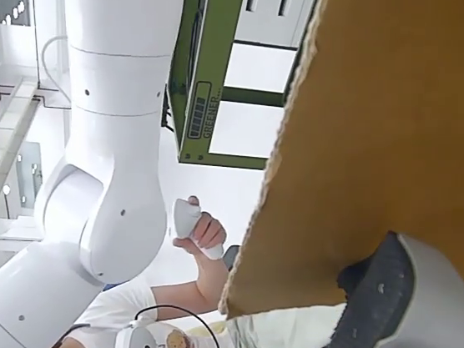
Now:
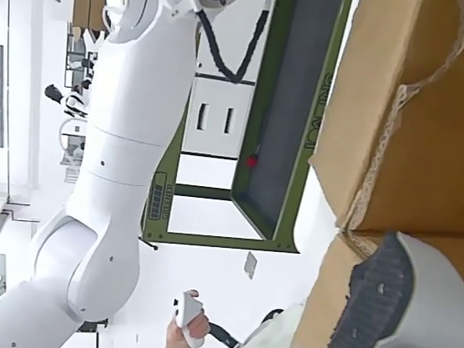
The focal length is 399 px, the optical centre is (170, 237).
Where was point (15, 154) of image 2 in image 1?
[43, 33]
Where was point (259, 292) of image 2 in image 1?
hidden
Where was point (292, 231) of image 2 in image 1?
hidden
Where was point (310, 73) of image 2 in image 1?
out of view
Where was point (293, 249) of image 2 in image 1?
hidden
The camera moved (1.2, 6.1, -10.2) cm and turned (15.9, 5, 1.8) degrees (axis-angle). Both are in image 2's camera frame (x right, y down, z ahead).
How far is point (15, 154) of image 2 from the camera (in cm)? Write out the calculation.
Same point in image 1: (43, 33)
Lens distortion: small
With the camera's turn undone = (43, 33) rotated by (-15.9, -5, -1.8) degrees = (13, 158)
Parallax in y = 158 - 154 = 4 px, too small to triangulate
Depth: about 651.8 cm
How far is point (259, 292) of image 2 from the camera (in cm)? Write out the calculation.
Same point in image 1: hidden, so can't triangulate
Depth: about 194.6 cm
